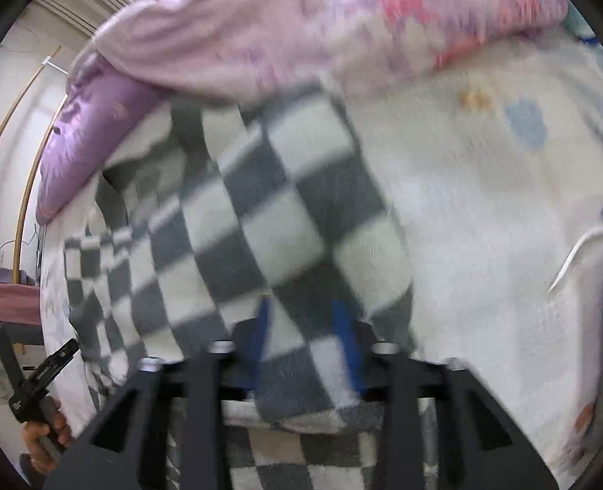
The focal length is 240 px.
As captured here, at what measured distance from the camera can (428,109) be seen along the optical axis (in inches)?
6.61

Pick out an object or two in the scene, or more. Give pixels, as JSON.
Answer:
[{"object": "white cable", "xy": [569, 258]}]

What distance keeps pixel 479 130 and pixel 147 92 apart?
0.479 meters

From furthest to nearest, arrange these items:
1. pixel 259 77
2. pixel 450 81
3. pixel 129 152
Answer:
pixel 129 152
pixel 259 77
pixel 450 81

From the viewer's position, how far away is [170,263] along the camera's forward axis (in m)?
0.181

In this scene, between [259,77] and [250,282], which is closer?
[250,282]

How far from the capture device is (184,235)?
0.576 ft

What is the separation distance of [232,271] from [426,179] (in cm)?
15.6

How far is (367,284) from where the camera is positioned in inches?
5.08

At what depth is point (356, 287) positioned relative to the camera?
0.429 feet

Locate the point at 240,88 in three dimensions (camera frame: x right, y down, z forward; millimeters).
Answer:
(-69, -178, 227)

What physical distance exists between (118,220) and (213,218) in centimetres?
21.0

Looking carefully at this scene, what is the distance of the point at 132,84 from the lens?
0.898ft

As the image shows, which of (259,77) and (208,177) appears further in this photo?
(259,77)

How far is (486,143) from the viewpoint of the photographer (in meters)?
0.147

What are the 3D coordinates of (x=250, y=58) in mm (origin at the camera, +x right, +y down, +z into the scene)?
(-58, -211, 210)

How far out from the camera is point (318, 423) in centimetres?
12.6

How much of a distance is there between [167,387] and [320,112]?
0.533 ft
